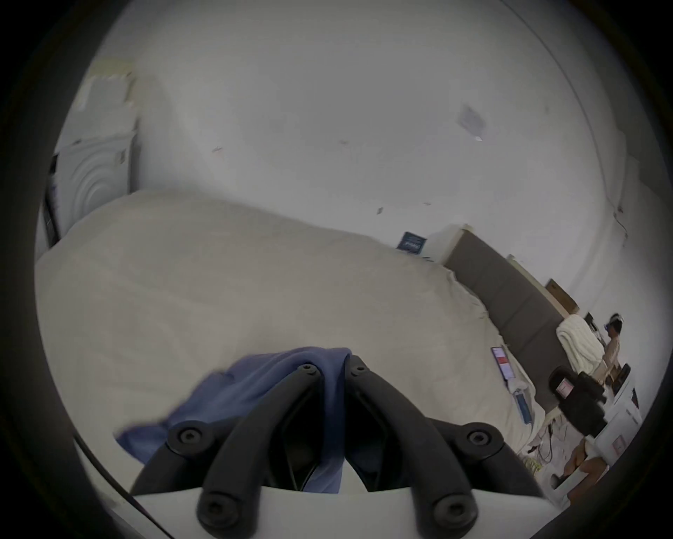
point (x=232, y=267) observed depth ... 53 centimeters
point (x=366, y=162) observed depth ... 94 centimeters
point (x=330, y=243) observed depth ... 91 centimeters
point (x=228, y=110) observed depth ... 69 centimeters
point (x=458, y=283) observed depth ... 99 centimeters
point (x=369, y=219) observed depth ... 113 centimeters
